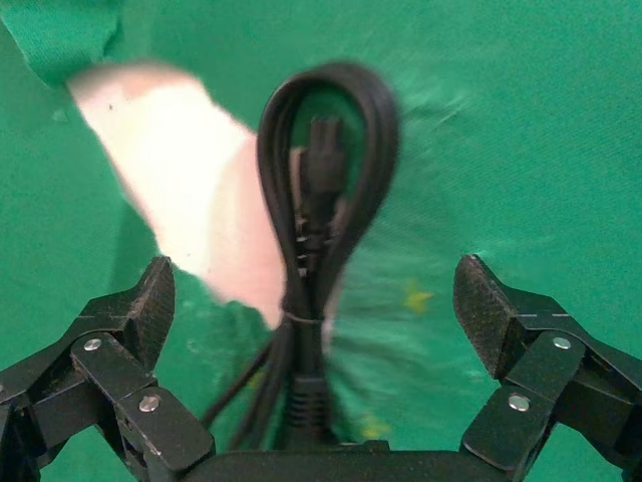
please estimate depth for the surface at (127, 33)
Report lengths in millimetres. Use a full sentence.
The surface at (127, 33) lies at roughly 195 mm from the camera.
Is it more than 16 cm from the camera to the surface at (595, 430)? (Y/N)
N
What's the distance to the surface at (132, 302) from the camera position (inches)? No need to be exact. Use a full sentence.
From the viewpoint of this photo, the surface at (132, 302) is 5 in away.
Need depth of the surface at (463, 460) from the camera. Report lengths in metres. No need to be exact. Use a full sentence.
The surface at (463, 460) appears at a camera distance of 0.07 m.
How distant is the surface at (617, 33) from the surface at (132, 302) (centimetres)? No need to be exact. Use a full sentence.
The real-world distance between the surface at (132, 302) and the surface at (617, 33) is approximately 20 cm.
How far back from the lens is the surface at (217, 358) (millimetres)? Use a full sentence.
From the viewpoint of this photo, the surface at (217, 358) is 229 mm away.
